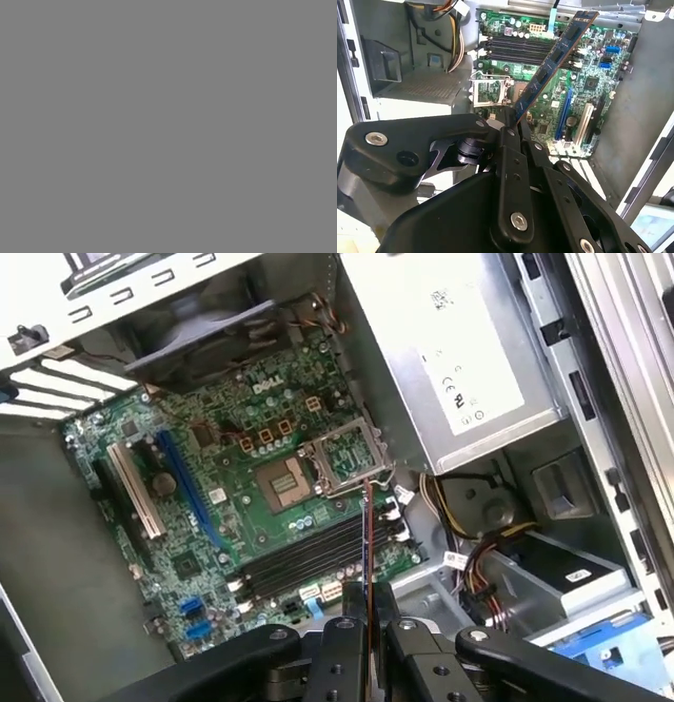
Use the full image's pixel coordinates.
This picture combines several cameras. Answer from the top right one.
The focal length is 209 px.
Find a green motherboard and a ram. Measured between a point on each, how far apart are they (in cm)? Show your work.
Green motherboard: at (589, 79), depth: about 34.9 cm
Ram: at (553, 61), depth: about 13.8 cm
Gap in the image plane: about 11.6 cm
Depth gap = 34.9 - 13.8 = 21.1 cm
Straight-line distance = sqrt(gap in the image plane^2 + depth gap^2) = sqrt(11.6^2 + 21.1^2) = 24.1 cm
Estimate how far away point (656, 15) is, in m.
0.179
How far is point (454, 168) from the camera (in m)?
0.103
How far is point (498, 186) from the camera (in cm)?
7.6
